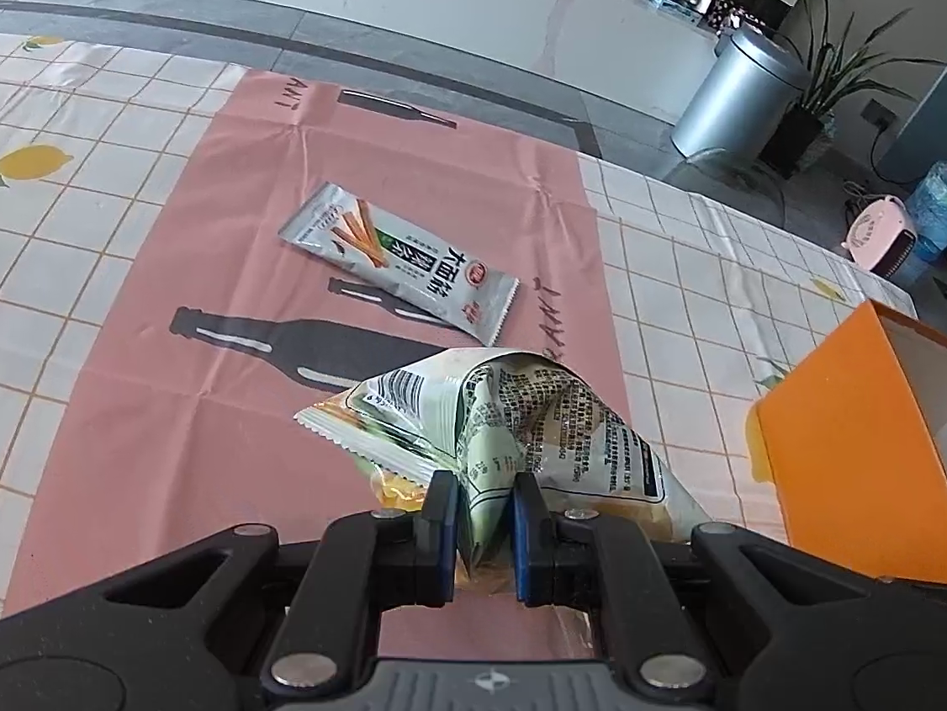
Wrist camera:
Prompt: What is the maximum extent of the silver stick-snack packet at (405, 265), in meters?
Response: 0.142 meters.

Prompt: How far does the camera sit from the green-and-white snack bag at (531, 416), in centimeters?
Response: 15.3 centimeters.

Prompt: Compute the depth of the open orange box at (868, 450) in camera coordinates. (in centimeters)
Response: 30.2 centimeters.

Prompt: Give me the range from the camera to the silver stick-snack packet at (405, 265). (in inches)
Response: 14.2 inches.

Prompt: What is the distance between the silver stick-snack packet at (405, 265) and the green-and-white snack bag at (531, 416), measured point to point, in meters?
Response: 0.223 meters.

